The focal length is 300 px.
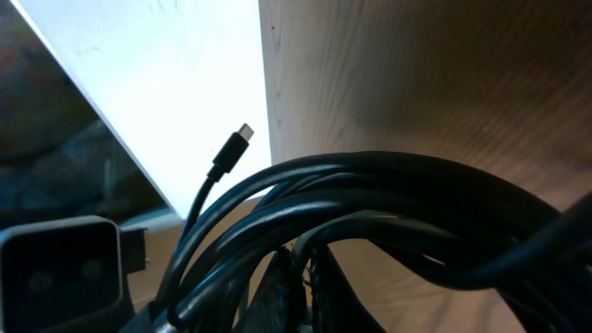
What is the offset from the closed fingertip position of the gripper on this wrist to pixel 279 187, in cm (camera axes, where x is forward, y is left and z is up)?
(0.5, 0.4, 2.7)

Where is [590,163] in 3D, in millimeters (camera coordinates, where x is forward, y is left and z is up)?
(112, -112, 1)

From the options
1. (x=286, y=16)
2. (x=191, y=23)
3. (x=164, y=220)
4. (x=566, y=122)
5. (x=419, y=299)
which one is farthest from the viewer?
(x=164, y=220)

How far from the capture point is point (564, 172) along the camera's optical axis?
0.398 ft

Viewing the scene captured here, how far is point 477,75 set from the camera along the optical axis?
0.148 meters

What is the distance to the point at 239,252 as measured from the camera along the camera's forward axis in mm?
92

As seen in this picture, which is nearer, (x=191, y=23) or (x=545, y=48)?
(x=545, y=48)

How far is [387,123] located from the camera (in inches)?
9.50

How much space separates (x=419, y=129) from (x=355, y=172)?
0.447 ft

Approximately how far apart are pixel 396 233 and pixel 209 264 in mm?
57

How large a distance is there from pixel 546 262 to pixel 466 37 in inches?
4.86

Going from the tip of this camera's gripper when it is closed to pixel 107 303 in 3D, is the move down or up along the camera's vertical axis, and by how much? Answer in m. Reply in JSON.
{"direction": "down", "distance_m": 0.028}

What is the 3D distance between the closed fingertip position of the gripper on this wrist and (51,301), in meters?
0.104

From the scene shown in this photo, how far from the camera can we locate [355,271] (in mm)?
423

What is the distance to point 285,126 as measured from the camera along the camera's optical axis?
0.614 meters

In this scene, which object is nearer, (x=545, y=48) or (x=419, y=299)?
(x=545, y=48)

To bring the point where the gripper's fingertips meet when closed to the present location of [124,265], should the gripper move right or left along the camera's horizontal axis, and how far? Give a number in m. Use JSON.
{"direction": "left", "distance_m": 0.081}

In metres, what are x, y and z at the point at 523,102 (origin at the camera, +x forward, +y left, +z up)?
(0.130, -0.100, 0.028)

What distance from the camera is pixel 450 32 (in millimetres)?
157

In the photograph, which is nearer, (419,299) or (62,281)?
(62,281)

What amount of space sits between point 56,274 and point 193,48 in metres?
0.524

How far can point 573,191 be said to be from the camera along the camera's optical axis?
0.395 feet

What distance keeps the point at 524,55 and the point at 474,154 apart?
0.056 meters

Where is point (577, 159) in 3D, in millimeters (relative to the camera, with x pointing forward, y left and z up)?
(116, -111, 2)

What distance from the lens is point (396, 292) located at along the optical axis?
311mm

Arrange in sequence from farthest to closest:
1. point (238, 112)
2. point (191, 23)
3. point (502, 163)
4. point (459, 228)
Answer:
1. point (238, 112)
2. point (191, 23)
3. point (502, 163)
4. point (459, 228)

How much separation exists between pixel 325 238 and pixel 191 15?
1.778ft
